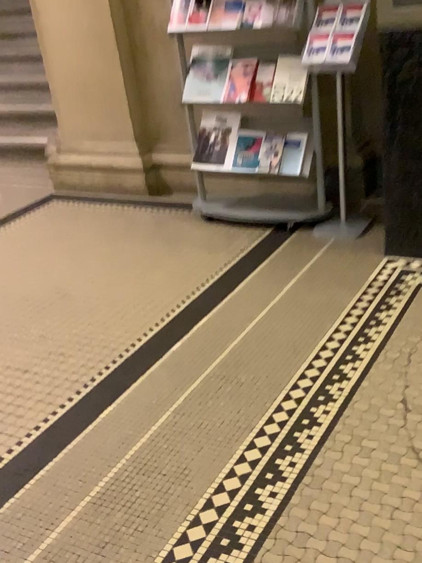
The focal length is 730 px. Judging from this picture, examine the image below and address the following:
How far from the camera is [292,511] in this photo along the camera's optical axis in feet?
5.89

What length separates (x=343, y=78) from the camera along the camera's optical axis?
3476mm

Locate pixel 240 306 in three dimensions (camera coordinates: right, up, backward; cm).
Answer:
(11, -10, -283)

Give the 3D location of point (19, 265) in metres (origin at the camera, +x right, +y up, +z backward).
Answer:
(-0.91, 0.08, -3.52)

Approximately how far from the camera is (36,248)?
3711 millimetres

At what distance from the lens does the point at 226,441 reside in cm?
209

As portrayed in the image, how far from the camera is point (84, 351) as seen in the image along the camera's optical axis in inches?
105

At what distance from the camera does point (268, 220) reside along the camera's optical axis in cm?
363

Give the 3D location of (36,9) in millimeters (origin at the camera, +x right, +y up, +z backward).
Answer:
(-981, 1530, -4193)

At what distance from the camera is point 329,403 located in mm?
2179

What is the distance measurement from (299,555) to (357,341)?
97cm

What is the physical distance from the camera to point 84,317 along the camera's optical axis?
292 centimetres

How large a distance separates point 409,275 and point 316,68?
983mm

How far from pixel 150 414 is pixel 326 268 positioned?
3.71 ft

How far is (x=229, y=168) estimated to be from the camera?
11.7 feet

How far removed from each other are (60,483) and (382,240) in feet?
5.80

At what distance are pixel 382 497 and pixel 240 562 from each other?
1.28ft
